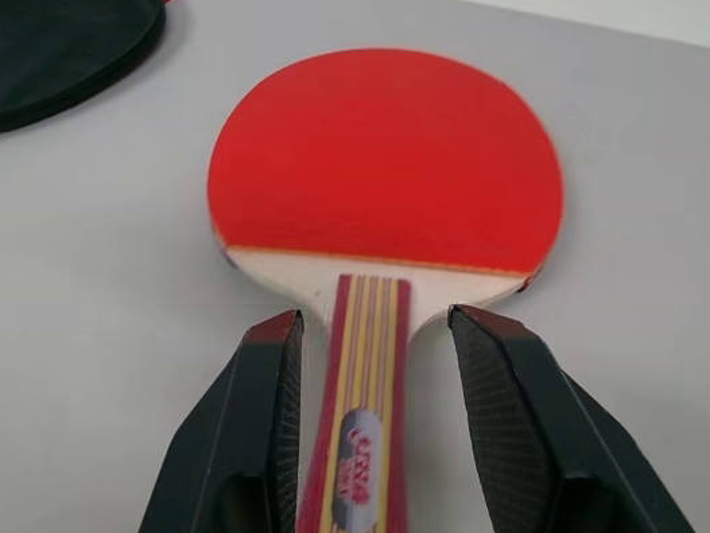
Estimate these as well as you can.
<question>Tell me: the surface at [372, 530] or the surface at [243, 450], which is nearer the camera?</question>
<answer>The surface at [243, 450]</answer>
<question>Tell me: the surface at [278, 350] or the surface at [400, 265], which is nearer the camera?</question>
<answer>The surface at [278, 350]</answer>
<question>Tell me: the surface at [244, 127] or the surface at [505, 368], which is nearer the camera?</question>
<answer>The surface at [505, 368]</answer>
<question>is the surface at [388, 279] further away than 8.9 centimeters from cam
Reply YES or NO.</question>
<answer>YES</answer>
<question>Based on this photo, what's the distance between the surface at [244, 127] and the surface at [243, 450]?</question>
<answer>Roughly 20.3 centimeters</answer>
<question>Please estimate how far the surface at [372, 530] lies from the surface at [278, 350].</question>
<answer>Roughly 7.5 centimeters</answer>
